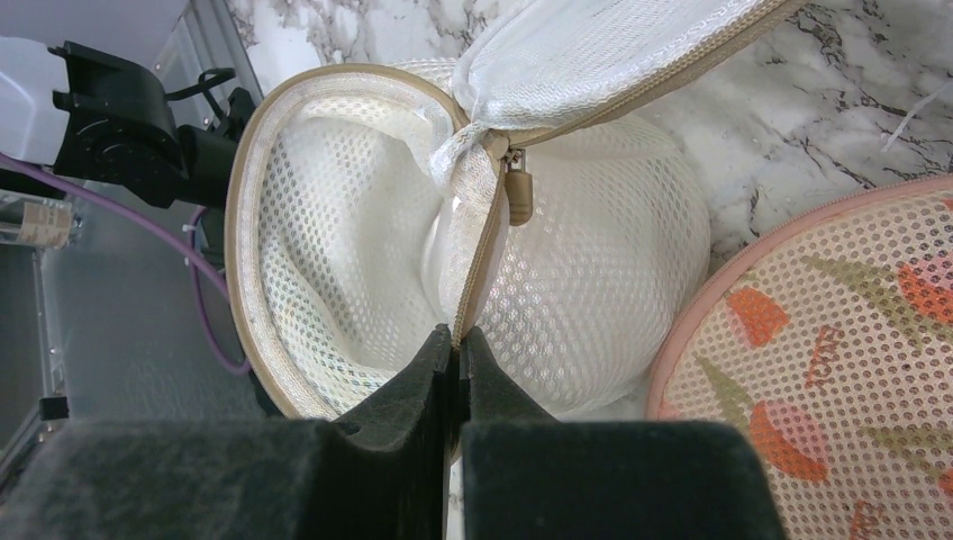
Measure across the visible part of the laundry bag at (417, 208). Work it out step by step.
Actual span ~ 21.5 cm
Endpoints: (227, 210), (705, 206)
Span in pixels = sqrt((705 - 227)**2 + (210 - 206)**2) = 478 px
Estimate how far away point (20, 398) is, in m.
0.68
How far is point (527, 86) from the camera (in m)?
0.13
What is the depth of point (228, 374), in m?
0.43
